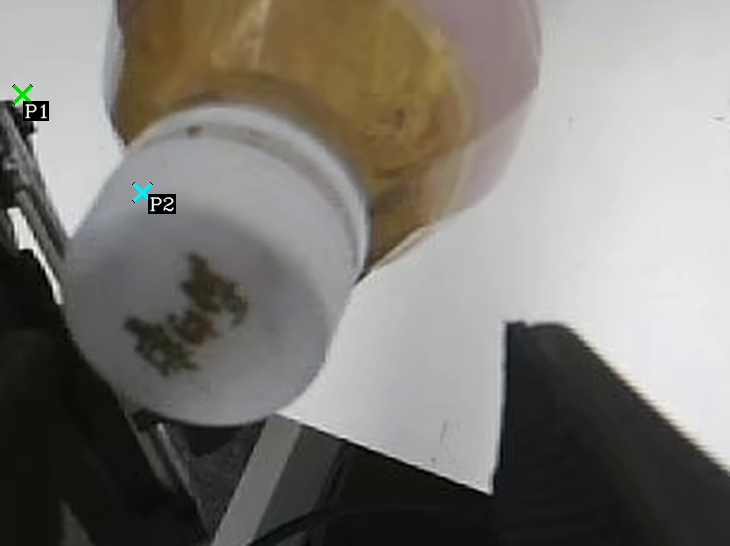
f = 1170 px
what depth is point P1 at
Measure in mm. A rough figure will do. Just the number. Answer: 388
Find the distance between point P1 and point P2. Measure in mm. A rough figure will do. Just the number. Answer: 295
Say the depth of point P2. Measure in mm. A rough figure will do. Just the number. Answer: 113
